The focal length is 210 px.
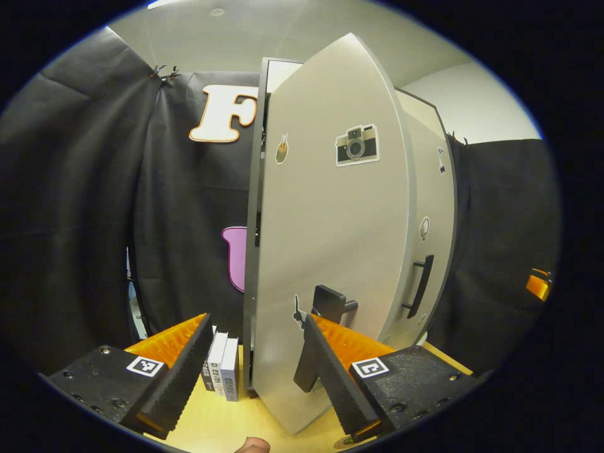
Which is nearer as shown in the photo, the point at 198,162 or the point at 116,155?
the point at 116,155

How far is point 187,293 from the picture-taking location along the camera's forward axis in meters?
0.615

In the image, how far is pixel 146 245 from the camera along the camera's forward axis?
0.512 m

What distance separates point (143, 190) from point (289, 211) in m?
0.558

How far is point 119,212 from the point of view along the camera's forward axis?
0.398 metres

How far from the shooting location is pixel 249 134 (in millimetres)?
603

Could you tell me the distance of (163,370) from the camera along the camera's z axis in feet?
0.162

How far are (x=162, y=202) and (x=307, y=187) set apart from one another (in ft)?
1.890

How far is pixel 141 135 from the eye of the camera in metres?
0.442

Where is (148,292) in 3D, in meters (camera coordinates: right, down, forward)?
(-0.516, 0.263, 0.507)

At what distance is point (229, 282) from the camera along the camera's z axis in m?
0.665

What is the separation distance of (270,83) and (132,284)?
30.96 inches

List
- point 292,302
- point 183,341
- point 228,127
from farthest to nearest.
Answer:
point 228,127 > point 292,302 > point 183,341

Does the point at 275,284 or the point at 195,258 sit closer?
the point at 275,284

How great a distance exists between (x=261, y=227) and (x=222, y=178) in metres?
0.402

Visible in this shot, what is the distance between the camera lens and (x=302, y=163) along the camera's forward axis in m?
0.224

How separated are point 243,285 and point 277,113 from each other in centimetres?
62.4

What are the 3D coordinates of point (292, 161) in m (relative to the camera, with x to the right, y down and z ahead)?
(-0.010, -0.094, 0.244)

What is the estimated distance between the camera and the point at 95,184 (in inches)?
11.04

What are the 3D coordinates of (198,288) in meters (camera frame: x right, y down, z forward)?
(-0.368, 0.260, 0.630)

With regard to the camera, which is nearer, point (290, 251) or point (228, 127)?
point (290, 251)

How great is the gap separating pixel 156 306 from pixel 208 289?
0.218m

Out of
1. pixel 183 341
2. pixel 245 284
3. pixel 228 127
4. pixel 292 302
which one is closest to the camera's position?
pixel 183 341
